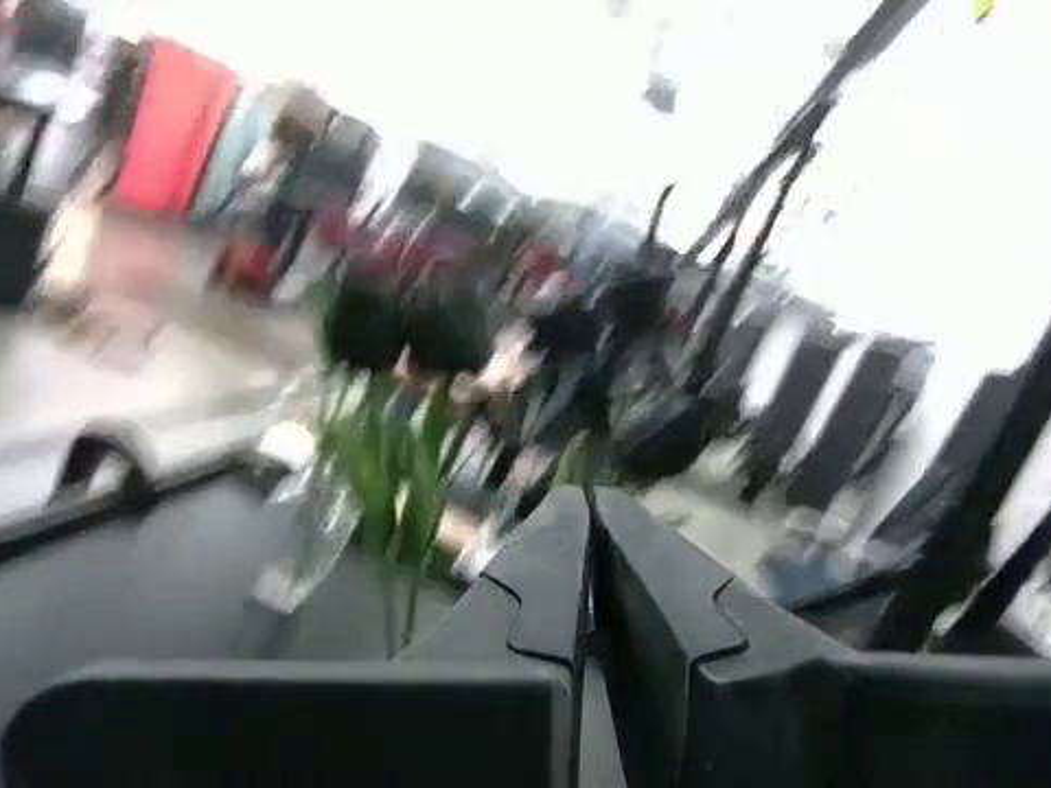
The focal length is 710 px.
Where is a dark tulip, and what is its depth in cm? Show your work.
Pixel: (364, 338)
Endpoints: (364, 276), (364, 368)
Apparent size = 368 - 276 = 92 px
True size: about 3.6 cm
Distance = focal length * true size / apparent size = 710 * 3.6 / 92 = 27.8 cm
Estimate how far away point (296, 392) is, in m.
4.08
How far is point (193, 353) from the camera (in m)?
4.03
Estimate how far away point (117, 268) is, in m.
4.91
